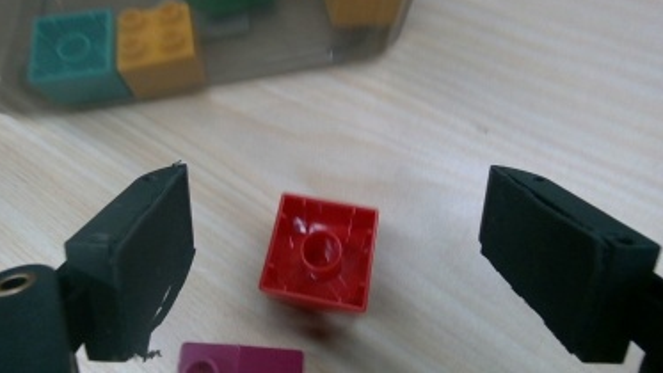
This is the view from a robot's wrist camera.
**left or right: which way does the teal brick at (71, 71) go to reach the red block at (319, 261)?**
Right.

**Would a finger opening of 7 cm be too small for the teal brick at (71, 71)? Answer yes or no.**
No.

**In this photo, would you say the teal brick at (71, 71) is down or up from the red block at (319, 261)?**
Up.

